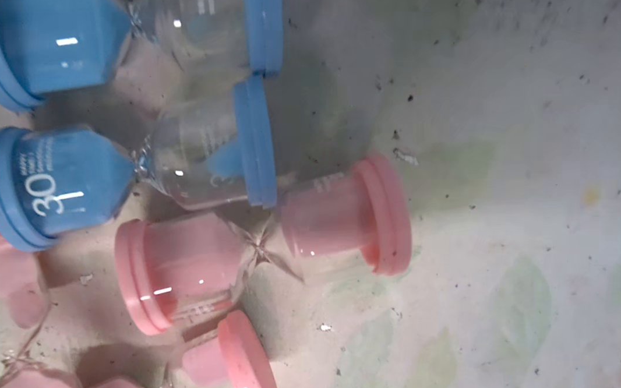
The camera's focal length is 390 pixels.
Is pixel 265,143 or is pixel 575,175 the farther one from the camera? pixel 575,175
How far from the camera would you say pixel 85,30 is, in mm? 127 mm
How far is pixel 575,175 from pixel 458,257, in mm? 56 mm
